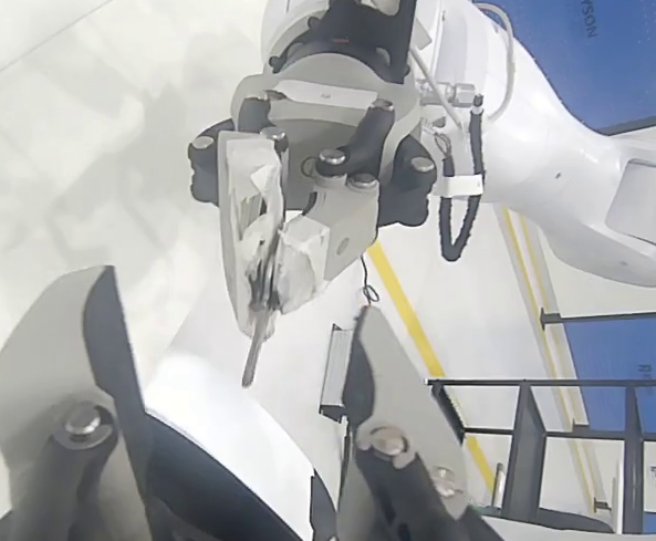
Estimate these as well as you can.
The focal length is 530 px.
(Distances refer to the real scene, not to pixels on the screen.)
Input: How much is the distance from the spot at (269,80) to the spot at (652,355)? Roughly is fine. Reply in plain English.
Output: Measured point to point, the spot at (269,80) and the spot at (652,355) are 14 feet apart.
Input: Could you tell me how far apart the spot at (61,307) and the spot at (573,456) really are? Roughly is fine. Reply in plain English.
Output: The distance of the spot at (61,307) from the spot at (573,456) is about 15 feet.
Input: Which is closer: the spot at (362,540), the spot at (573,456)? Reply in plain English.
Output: Of the two, the spot at (362,540) and the spot at (573,456), the one nearest the camera is the spot at (362,540).
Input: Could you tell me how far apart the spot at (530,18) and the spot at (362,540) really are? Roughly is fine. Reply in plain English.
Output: The Euclidean distance from the spot at (530,18) to the spot at (362,540) measures 10 feet.
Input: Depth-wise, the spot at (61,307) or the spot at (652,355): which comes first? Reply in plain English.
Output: From the camera's viewpoint, the closer of the spot at (61,307) and the spot at (652,355) is the spot at (61,307).
